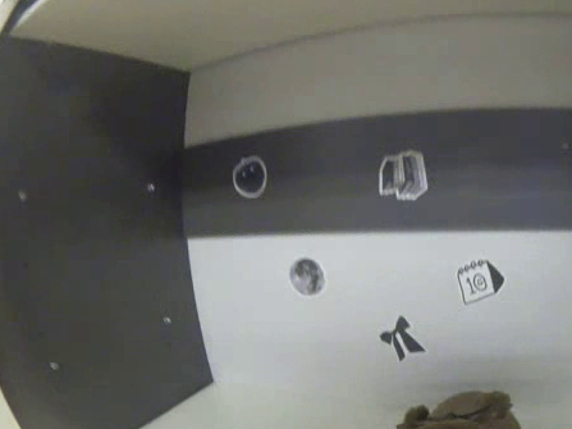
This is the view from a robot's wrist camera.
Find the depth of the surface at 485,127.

331 millimetres

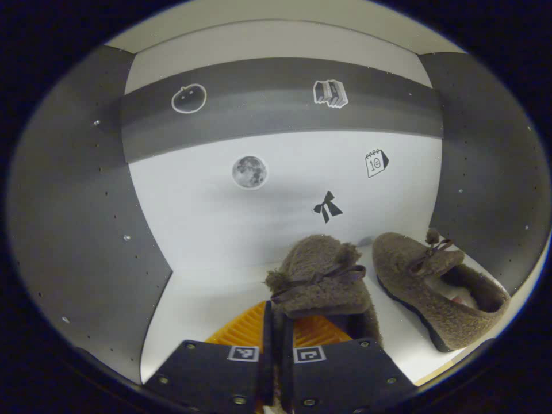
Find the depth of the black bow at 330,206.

250 millimetres

